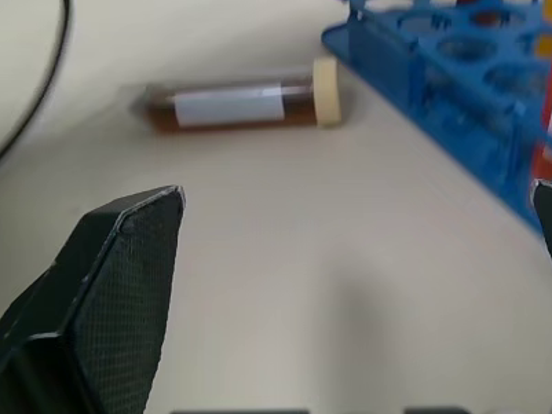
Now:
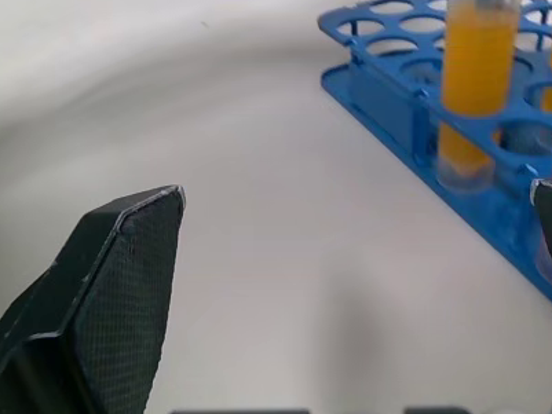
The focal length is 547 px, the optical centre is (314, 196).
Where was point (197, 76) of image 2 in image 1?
[201, 37]
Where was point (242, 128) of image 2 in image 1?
hidden
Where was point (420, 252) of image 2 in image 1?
[416, 193]
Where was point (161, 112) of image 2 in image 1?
[167, 71]
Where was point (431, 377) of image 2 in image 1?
[424, 301]
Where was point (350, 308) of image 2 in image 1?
[349, 243]
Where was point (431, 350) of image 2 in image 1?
[425, 278]
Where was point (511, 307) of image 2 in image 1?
[500, 240]
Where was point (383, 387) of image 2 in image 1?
[380, 310]
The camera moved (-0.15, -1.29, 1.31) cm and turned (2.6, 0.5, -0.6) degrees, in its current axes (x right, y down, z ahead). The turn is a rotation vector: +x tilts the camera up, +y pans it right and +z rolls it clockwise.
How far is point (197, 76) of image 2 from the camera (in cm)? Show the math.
Same point in image 1: (201, 37)
Lens distortion: small
With the camera's turn undone = (201, 37) rotated by (-2.6, -0.5, 0.6) degrees = (199, 62)
Disparity in y = 62 − 76 = -14 px
Pixels from centre = 62 − 196 = -134 px
Depth = (focal length × move down − pixels from centre × move ahead) / disparity = (547 × (-1.29) − (-134) × 1.31) / (-14) = (-705.63 − (-175.54)) / (-14) = -530.09 / (-14) = 37.9 cm
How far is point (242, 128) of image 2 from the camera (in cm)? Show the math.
Same point in image 1: hidden, so can't triangulate
Depth by eye ≈ 31.6 cm
